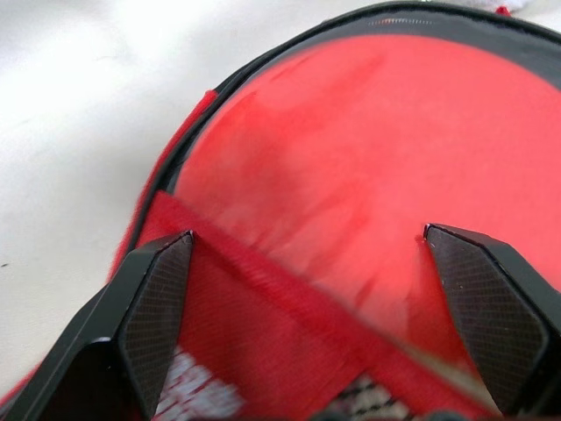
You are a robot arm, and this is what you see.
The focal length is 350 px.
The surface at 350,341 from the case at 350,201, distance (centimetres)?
4.4 cm
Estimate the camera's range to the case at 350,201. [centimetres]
11.3 cm
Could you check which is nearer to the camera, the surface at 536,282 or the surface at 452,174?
the surface at 536,282
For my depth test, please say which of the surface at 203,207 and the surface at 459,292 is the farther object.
the surface at 203,207
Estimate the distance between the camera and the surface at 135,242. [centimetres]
11.3 cm
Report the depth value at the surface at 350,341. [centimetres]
9.1 cm
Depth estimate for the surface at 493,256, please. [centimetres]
7.3 cm
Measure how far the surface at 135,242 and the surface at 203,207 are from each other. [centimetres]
2.5 cm
